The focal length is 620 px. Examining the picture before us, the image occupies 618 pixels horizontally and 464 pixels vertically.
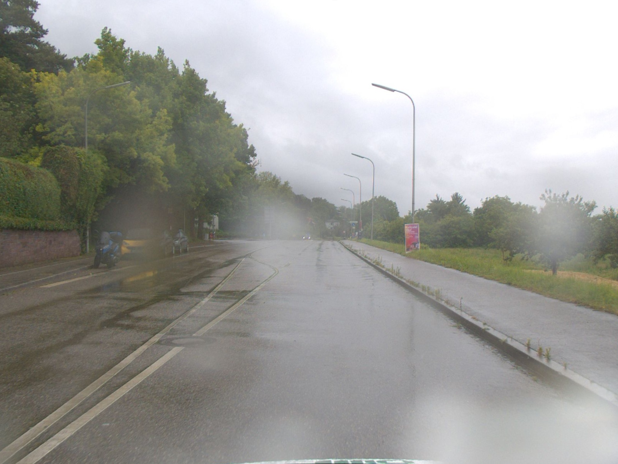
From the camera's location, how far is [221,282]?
17.2 m

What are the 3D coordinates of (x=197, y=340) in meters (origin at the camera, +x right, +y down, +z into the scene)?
(-1.54, 1.43, 8.72)

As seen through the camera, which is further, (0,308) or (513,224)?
(513,224)

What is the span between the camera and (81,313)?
11227 millimetres

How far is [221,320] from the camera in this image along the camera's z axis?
34.3 feet

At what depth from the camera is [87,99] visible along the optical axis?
113 feet

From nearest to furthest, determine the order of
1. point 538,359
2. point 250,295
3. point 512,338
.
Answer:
point 538,359
point 512,338
point 250,295

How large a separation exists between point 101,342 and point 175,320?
7.06 ft

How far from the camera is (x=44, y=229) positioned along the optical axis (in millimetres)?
26019

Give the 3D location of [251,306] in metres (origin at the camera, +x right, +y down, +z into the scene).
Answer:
(-1.13, 1.40, 12.34)

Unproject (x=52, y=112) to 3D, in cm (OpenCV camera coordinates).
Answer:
(-1420, -633, 3512)

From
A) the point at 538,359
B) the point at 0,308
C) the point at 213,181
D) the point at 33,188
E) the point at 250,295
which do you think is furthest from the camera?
the point at 213,181

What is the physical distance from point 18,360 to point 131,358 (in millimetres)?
1274

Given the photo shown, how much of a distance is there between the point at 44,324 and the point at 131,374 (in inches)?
159

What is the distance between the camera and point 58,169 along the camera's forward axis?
1116 inches

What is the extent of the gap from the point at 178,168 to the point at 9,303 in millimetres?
29382

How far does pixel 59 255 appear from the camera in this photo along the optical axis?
29076 millimetres

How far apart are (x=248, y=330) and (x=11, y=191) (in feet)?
52.2

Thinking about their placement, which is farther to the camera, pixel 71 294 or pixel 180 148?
pixel 180 148

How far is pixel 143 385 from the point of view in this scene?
6286 millimetres

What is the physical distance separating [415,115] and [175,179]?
789 inches

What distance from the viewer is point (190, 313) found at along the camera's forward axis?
1130 cm

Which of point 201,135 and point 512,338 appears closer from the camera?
point 512,338
